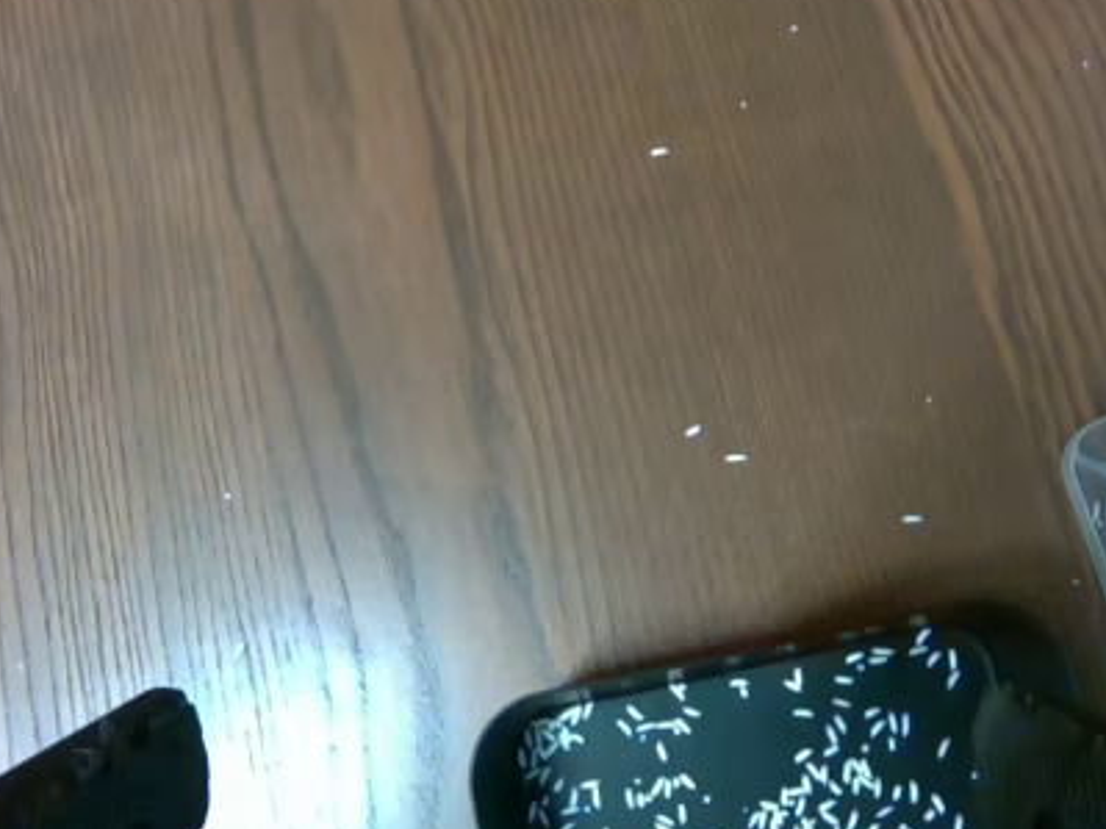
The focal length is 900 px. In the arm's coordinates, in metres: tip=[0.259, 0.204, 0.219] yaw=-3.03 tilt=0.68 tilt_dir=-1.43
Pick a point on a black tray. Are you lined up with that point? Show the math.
Black tray: at (722, 736)
Spot straight below the gripper: (597, 650)
Offset right in the image: about 0.043 m
Offset up in the image: about -0.029 m
Image right, in the arm's axes = (cos(yaw), sin(yaw)) = (cos(-3.03), sin(-3.03)) = (-0.994, -0.111)
Image up, in the arm's axes = (-sin(yaw), cos(yaw)) = (0.111, -0.994)
Move = offset right * image right + offset up * image up = 0.043 * (-0.994, -0.111) + (-0.029) * (0.111, -0.994) = (-0.046, 0.024) m
Target = tip + move = (0.259, 0.204) + (-0.046, 0.024) = (0.213, 0.228) m
Length of the move = sqrt((-0.046)^2 + 0.024^2) = 0.052 m
Lined up (within 0.02 m)? 0.052 >= 0.02, so no
